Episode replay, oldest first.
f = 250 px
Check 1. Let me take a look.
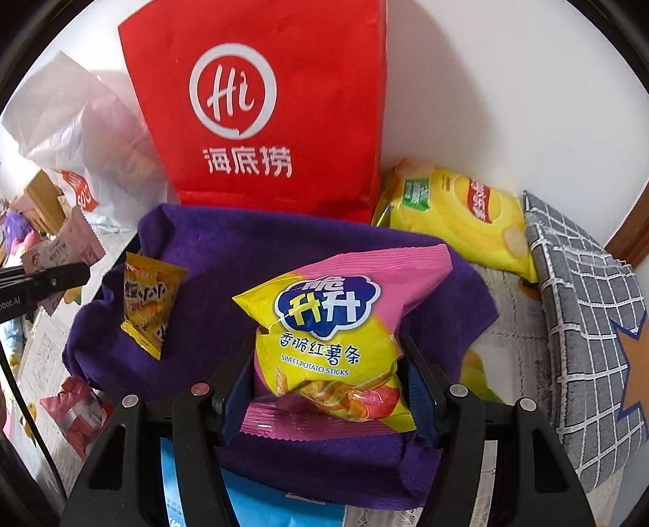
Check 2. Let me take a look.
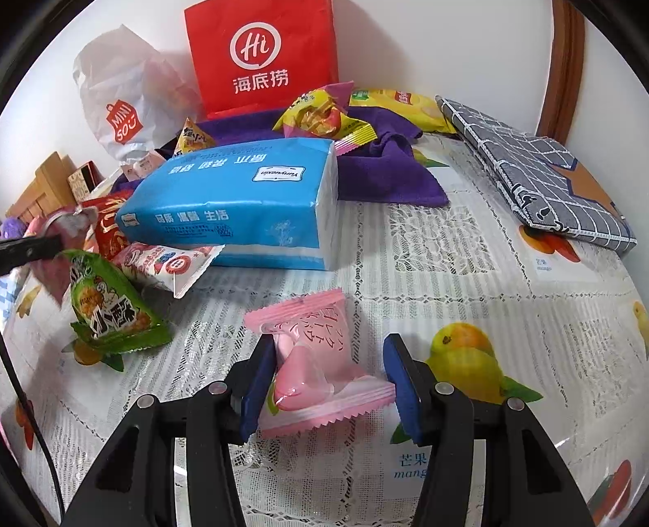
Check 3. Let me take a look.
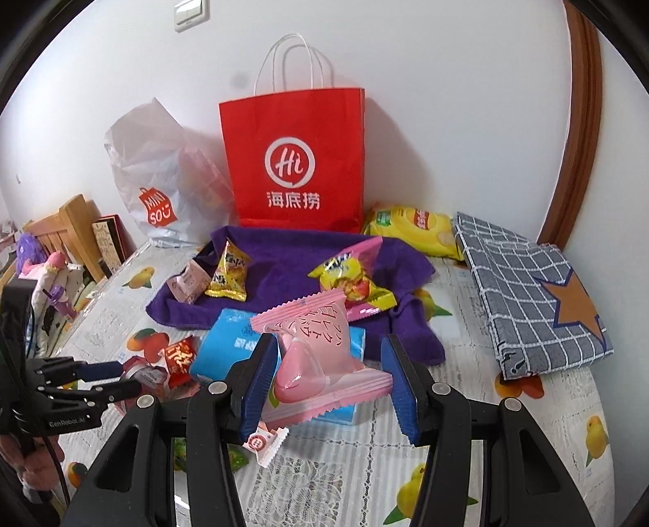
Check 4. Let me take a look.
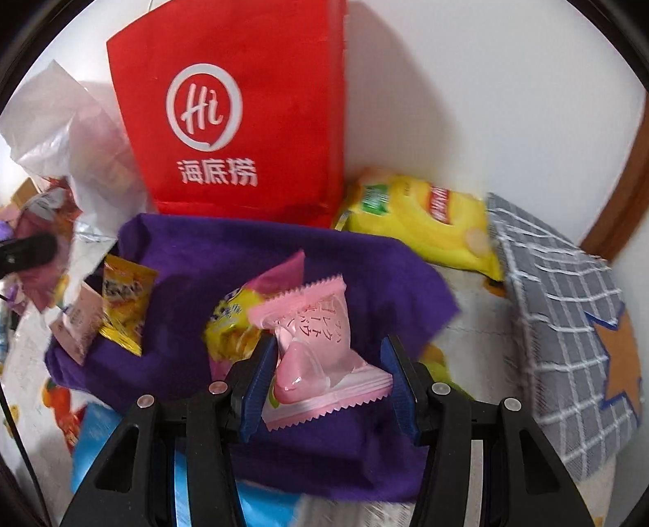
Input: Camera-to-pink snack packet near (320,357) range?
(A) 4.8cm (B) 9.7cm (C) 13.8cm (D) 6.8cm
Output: B
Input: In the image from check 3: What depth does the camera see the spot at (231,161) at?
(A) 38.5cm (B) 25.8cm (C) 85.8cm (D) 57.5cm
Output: A
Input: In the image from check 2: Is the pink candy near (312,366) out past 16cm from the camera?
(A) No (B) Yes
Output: A
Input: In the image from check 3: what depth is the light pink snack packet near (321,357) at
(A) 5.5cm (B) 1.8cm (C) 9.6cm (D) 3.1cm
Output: C
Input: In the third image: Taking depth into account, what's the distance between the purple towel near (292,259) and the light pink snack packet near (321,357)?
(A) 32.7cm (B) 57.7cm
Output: A
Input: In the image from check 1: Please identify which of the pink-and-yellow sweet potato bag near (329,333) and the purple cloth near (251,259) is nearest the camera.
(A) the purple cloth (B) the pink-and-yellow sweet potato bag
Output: B
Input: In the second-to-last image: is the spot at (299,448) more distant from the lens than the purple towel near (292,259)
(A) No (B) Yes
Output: A
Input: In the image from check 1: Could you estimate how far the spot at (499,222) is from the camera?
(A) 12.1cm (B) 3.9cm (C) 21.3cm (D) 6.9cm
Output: C
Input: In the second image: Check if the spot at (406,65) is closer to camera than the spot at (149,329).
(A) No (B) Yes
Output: A
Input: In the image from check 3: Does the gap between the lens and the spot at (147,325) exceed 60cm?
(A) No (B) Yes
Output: A
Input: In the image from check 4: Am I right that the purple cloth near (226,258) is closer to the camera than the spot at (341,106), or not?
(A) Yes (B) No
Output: B
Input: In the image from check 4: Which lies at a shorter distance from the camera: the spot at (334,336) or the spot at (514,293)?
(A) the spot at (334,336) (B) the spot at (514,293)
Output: A
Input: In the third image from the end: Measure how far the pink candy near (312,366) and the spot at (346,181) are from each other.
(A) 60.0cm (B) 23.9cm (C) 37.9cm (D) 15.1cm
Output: D
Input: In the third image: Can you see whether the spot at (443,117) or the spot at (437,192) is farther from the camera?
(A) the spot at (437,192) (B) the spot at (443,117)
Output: A
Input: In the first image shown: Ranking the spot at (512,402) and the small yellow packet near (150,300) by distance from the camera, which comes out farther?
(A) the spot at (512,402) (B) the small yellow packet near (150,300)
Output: B
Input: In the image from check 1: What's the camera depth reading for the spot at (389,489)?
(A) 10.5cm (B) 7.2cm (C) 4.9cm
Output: A
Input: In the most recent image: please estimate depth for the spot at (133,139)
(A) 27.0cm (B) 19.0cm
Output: B
